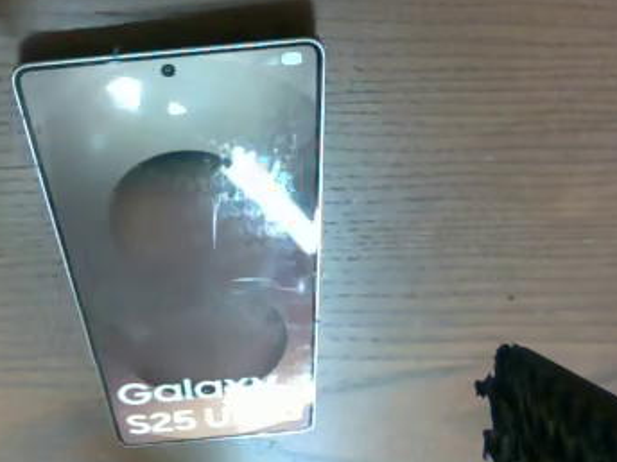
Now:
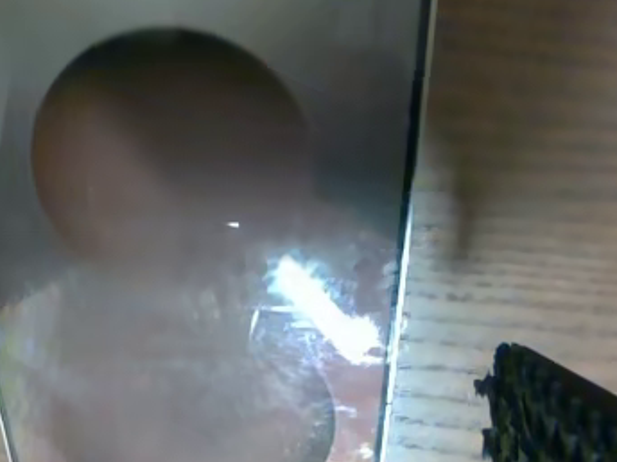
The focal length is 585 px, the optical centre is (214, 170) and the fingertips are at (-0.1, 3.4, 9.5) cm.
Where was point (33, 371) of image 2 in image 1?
[110, 324]
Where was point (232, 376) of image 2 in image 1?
[227, 315]
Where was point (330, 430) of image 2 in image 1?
[285, 338]
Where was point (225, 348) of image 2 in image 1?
[222, 301]
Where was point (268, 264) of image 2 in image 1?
[242, 257]
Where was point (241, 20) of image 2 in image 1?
[220, 144]
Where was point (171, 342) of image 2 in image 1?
[191, 301]
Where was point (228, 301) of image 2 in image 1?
[223, 277]
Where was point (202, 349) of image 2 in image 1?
[210, 302]
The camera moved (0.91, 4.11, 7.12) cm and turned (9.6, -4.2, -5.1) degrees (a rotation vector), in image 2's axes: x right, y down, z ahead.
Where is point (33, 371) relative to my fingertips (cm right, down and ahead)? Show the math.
In image 1: (110, 324)
Lens distortion: small
With the camera's turn undone = (110, 324) rotated by (-9.6, 4.2, 5.1) degrees = (131, 423)
Parallax in x = 131 - 33 = 98 px
Pixels from centre = 131 - 214 = -83 px
Depth = (focal length * move right - pixels from centre * move ahead) / parallax = (585 * 0.91 - (-83) * 7.12) / 98 = (532.35 - (-590.96)) / 98 = 1123.31 / 98 = 11.5 cm
Right of the camera = (x - centre x) * depth / focal length = (33 - 214) * 11.5 / 585 = -3.6 cm
Down from the camera = (y - centre y) * depth / focal length = (371 - 170) * 11.5 / 585 = 4.0 cm
Offset = (right, down, depth) - fingertips = (-3.6, 4.0, 11.5) - (-0.1, 3.4, 9.5) = (-3.5, 0.6, 2.0) cm
Between the fingers? maybe
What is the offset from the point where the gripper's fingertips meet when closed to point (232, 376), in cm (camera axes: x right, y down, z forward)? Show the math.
In image 1: (227, 315)
Lens distortion: small
With the camera's turn undone = (227, 315) rotated by (-9.6, 4.2, 5.1) degrees = (254, 428)
Parallax in y = 428 - 376 = 52 px
Pixels from centre = 428 - 170 = 258 px
Depth = (focal length * move down - pixels from centre * move ahead) / parallax = (585 * 4.11 - 258 * 7.12) / 52 = (2404.35 - 1836.96) / 52 = 567.39 / 52 = 10.9 cm
Right of the camera = (x - centre x) * depth / focal length = (232 - 214) * 10.9 / 585 = 0.3 cm
Down from the camera = (y - centre y) * depth / focal length = (376 - 170) * 10.9 / 585 = 3.8 cm
Offset = (right, down, depth) - fingertips = (0.3, 3.8, 10.9) - (-0.1, 3.4, 9.5) = (0.4, 0.4, 1.4) cm
Between the fingers? maybe
